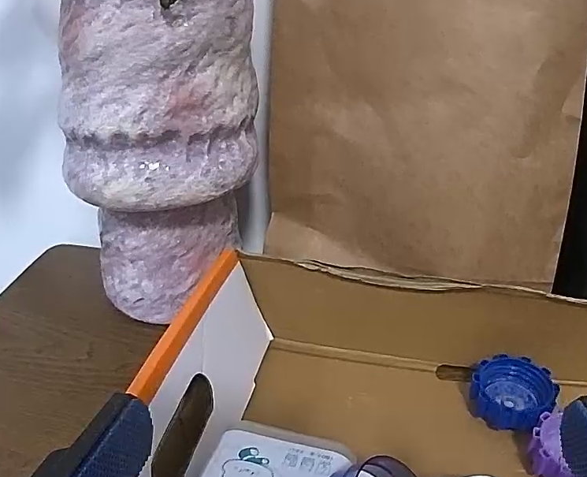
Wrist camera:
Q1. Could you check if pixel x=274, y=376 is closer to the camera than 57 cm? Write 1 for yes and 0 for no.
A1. 1

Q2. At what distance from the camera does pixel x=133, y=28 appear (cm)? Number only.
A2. 22.2

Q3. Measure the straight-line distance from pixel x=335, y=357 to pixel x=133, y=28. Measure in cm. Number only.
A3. 22.4

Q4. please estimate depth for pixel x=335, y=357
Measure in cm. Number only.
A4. 29.8

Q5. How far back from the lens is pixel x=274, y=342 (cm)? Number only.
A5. 30.4

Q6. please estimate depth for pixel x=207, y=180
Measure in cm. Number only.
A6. 27.2

